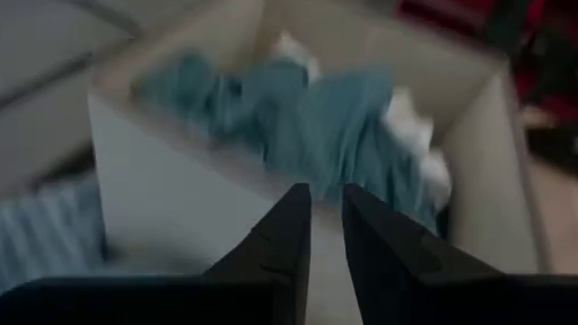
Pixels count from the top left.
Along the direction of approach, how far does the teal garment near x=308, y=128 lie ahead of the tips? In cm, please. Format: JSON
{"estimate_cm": 18.1}

